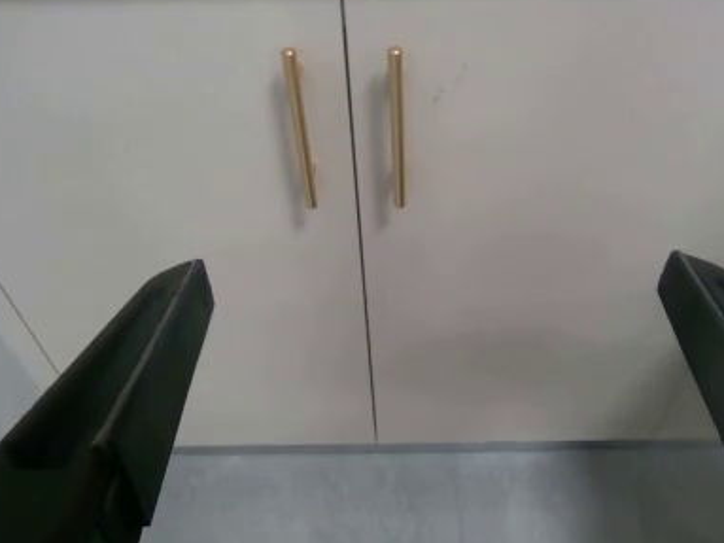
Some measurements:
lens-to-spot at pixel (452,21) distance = 0.473 m
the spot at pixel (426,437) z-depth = 0.872 m
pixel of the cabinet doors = (348,184)
